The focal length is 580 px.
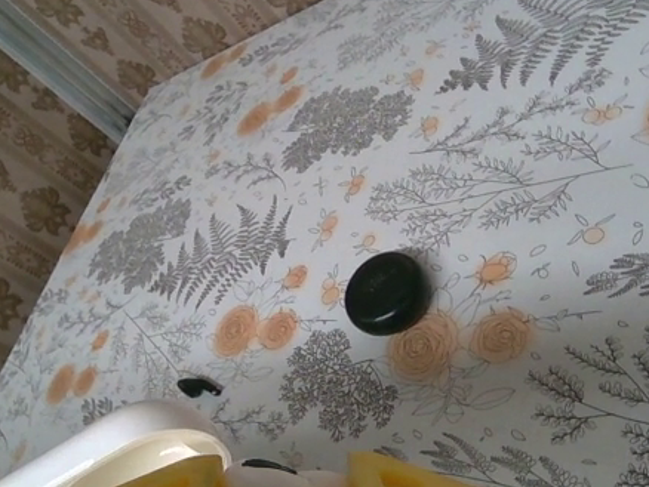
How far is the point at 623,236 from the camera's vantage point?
0.905 ft

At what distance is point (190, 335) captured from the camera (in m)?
0.43

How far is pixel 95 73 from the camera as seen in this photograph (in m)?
0.80

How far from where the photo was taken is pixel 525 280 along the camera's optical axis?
292mm

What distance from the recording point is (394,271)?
31.7 cm

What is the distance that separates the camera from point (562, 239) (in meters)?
0.29

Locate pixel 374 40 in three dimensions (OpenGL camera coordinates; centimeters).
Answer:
(4.1, 17.3, -50.5)

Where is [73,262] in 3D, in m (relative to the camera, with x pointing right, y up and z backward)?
(-0.287, -0.022, -0.638)

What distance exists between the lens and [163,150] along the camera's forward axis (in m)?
0.65

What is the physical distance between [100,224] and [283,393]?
0.40m

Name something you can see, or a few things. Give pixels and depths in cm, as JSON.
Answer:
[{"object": "tiny black stemmed earbud", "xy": [197, 385], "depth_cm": 38.3}, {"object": "flat round black disc", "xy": [387, 292], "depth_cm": 31.3}, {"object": "case lid", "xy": [51, 484], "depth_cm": 8.7}]

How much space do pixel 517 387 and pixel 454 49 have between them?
263mm

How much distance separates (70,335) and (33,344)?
0.07 metres

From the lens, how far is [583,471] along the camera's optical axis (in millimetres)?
230

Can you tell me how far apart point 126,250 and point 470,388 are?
15.83 inches

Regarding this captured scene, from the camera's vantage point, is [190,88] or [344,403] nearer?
[344,403]

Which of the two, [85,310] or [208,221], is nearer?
[208,221]

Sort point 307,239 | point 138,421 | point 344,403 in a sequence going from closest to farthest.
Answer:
point 138,421, point 344,403, point 307,239
